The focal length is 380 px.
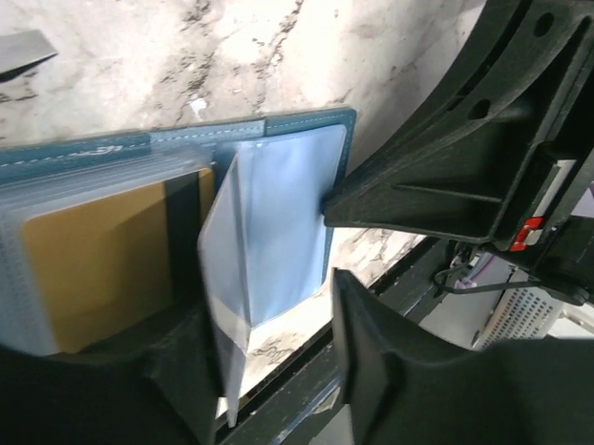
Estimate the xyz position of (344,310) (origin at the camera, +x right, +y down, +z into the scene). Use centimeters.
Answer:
(1.5, 2.8, 11.8)

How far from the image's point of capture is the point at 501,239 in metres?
0.17

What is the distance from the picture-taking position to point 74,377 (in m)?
0.04

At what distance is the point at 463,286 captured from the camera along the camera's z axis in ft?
1.67

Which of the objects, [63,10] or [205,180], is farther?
[205,180]

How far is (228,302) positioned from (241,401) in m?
0.14

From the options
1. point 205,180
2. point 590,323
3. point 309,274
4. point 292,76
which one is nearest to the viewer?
point 205,180

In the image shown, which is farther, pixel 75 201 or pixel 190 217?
pixel 190 217

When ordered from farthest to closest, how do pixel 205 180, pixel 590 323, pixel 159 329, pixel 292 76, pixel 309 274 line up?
pixel 590 323 → pixel 309 274 → pixel 292 76 → pixel 205 180 → pixel 159 329

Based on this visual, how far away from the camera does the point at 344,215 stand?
0.586ft

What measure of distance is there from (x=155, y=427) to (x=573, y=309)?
1586mm

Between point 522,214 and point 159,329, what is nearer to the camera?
point 159,329

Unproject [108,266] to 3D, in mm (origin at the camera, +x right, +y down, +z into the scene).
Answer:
(-52, 12, 103)

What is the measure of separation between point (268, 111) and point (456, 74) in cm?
8.6

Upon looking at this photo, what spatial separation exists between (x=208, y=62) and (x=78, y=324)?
86 mm

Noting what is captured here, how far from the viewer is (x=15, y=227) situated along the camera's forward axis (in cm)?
8.2

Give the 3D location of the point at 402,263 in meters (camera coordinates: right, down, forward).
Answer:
(0.096, 0.037, 0.340)

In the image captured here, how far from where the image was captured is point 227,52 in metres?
0.12

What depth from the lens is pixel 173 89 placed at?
114 mm

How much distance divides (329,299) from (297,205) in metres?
0.10

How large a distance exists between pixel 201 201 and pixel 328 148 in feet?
0.23

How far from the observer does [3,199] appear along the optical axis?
3.25 inches

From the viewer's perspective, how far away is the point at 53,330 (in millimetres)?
98
